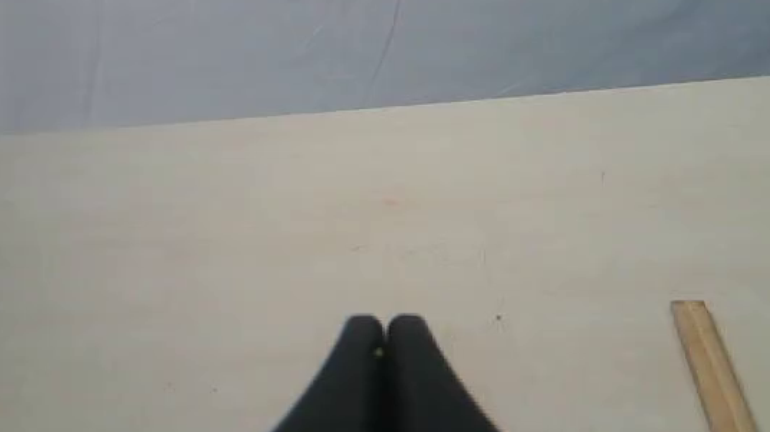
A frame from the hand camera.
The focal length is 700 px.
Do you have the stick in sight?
yep

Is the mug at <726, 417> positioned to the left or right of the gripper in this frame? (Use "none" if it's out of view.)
none

